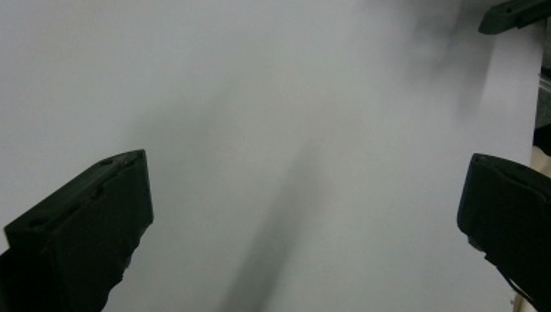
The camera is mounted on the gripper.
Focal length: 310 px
Question: How far is the spot at (401, 42) from where the picture was taken?
Answer: 0.264 meters

Question: What distance is the spot at (77, 90) from the camera at?
Answer: 0.208 meters

Question: Taking depth into account, what's the distance between the spot at (212, 25) and the spot at (447, 305)?
Answer: 0.254 meters

Question: How far back from the lens is the spot at (447, 305)?
Answer: 0.189 meters

